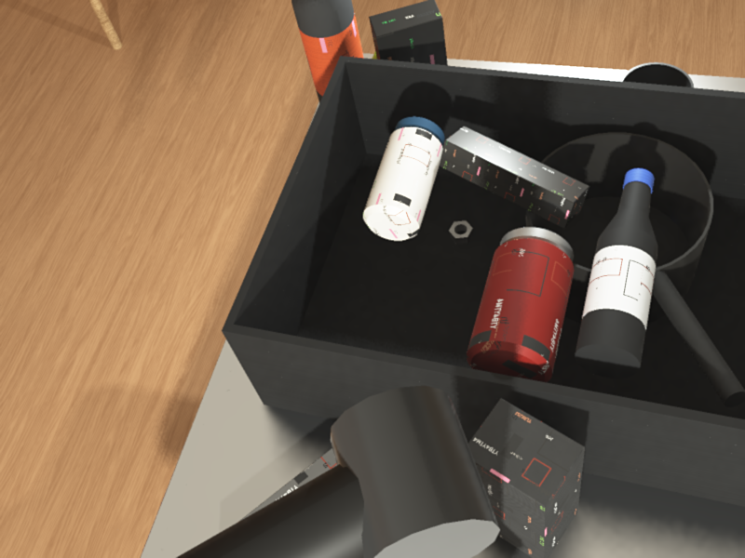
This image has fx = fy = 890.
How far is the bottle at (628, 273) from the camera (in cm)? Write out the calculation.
Actual size: about 5.8 cm
Edge pixels: (593, 267), (653, 278)
Size in the image = sqrt((653 - 593)^2 + (278 - 267)^2) = 61 px
Depth = focal length * actual size / size in the image = 890 * 5.8 / 61 = 84.6 cm
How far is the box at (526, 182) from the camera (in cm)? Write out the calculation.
Actual size: about 16.6 cm
Edge pixels: (444, 141), (580, 209)
Size in the image = sqrt((580 - 444)^2 + (209 - 141)^2) = 152 px
Depth = focal length * actual size / size in the image = 890 * 16.6 / 152 = 97.2 cm
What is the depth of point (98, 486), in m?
1.78
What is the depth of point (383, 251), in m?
1.13
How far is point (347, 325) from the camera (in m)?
1.08
